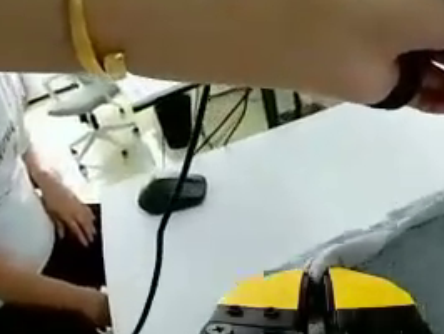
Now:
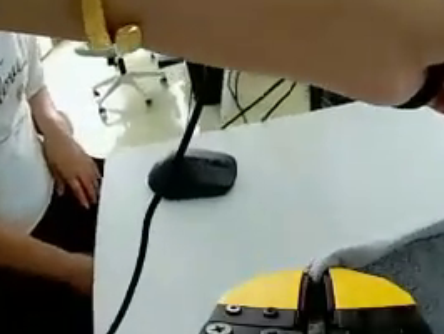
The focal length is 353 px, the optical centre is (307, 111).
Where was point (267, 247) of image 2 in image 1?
[237, 235]
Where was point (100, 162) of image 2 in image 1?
[94, 205]
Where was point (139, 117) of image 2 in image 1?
[117, 169]
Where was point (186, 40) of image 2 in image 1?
moved
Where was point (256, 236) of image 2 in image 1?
[228, 228]
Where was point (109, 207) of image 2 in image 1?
[110, 234]
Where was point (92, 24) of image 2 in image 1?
moved
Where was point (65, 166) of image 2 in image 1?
[63, 209]
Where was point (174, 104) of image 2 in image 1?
[148, 153]
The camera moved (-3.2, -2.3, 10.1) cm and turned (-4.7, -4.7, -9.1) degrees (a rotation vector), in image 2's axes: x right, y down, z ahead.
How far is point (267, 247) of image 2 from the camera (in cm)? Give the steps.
Match in image 1: (237, 235)
Lens distortion: too large to triangulate
Estimated depth ~ 29.7 cm
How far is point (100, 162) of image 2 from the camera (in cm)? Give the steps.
Match in image 1: (94, 205)
Lens distortion: too large to triangulate
Estimated depth ~ 66.0 cm
